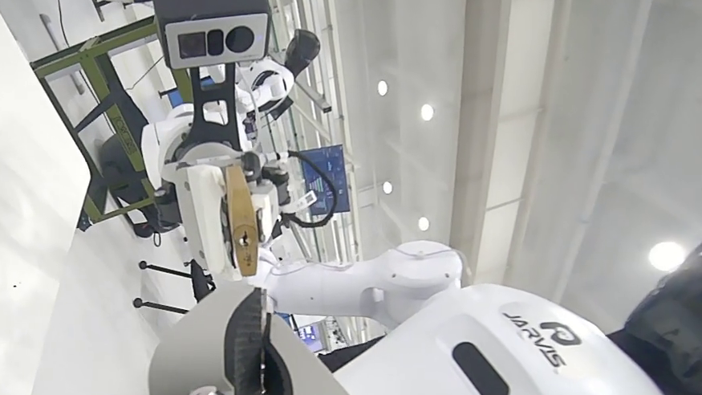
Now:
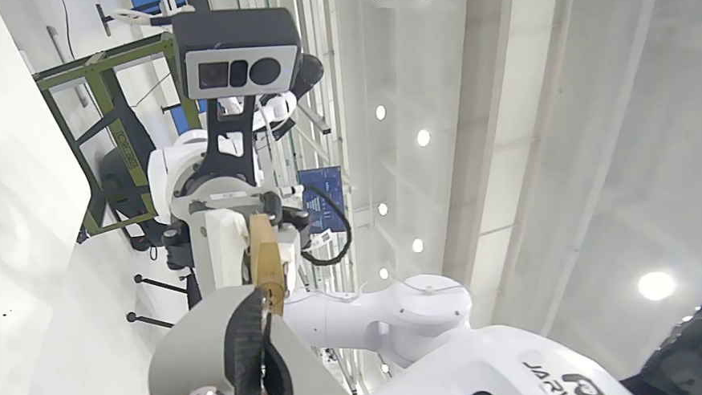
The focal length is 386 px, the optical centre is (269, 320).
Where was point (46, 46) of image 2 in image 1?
[40, 35]
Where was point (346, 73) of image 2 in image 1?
[345, 48]
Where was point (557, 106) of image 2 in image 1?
[560, 73]
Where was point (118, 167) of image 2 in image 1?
[117, 153]
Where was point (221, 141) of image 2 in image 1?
[207, 110]
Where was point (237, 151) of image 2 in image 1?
[223, 119]
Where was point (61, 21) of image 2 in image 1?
[54, 8]
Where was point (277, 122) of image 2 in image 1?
[275, 101]
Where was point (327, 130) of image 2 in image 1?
[328, 108]
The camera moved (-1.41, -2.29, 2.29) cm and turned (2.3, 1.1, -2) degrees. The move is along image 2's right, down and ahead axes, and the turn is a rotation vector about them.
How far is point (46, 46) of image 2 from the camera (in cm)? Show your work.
Same point in image 1: (40, 35)
Lens distortion: too large to triangulate
Depth by eye ≈ 228.5 cm
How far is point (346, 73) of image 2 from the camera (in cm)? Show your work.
Same point in image 1: (345, 48)
Lens distortion: too large to triangulate
Depth by eye ≈ 486.8 cm
